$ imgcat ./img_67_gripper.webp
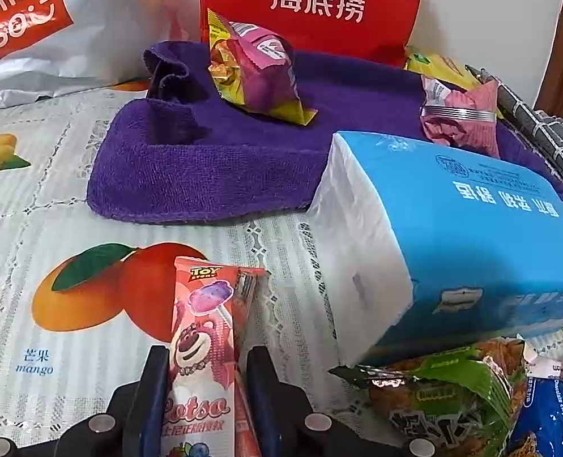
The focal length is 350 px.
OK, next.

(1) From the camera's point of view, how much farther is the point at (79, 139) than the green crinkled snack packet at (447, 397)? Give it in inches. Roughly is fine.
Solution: 5 inches
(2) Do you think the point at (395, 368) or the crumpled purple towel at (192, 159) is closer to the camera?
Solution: the point at (395, 368)
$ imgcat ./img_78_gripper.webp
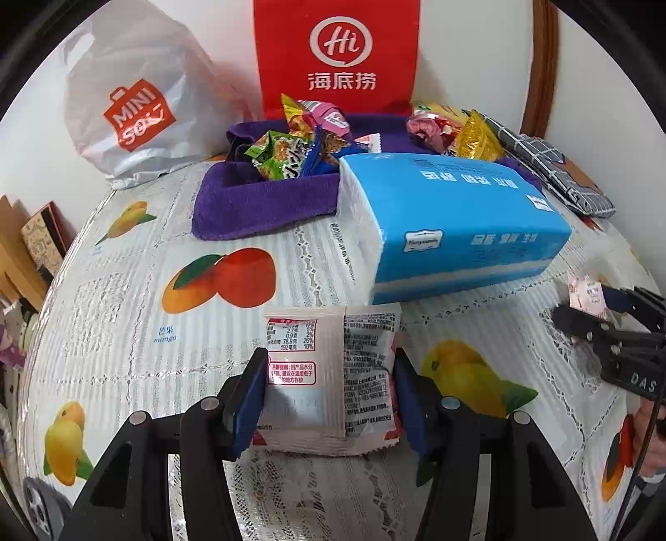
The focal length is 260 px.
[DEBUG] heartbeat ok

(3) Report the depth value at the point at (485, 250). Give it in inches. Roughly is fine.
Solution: 5 inches
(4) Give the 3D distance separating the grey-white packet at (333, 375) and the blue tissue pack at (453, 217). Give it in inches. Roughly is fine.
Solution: 3 inches
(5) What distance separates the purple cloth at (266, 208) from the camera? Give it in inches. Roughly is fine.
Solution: 7 inches
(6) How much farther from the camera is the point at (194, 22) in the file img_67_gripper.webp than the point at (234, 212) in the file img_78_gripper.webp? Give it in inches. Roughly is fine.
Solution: 8 inches
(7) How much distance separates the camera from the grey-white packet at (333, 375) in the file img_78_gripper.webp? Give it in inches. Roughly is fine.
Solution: 4 inches
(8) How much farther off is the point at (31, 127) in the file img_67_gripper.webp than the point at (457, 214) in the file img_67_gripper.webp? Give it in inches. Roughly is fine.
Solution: 4 inches
